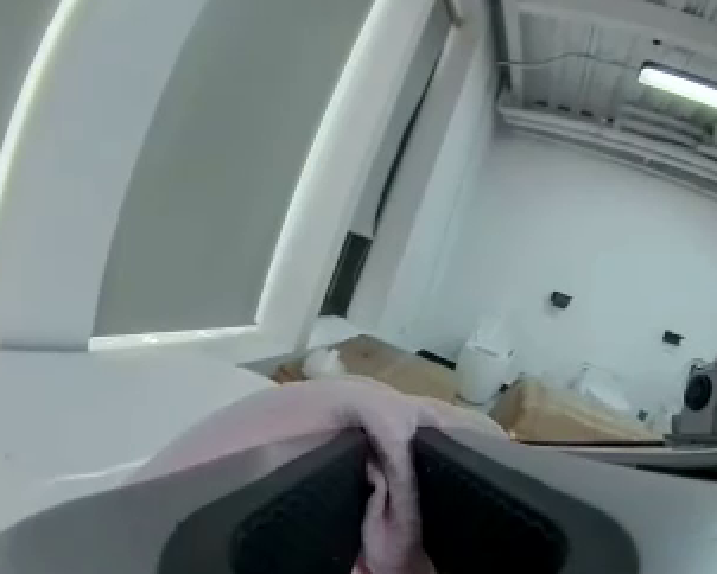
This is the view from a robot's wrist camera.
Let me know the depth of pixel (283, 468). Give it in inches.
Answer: about 3.3 in
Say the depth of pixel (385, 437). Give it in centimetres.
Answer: about 10.9 cm
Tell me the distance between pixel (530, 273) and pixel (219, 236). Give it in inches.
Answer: about 108.8 in
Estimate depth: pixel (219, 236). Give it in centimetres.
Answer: about 114.9 cm
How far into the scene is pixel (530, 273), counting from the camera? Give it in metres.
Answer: about 3.032 m
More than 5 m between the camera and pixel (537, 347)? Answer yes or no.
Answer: no
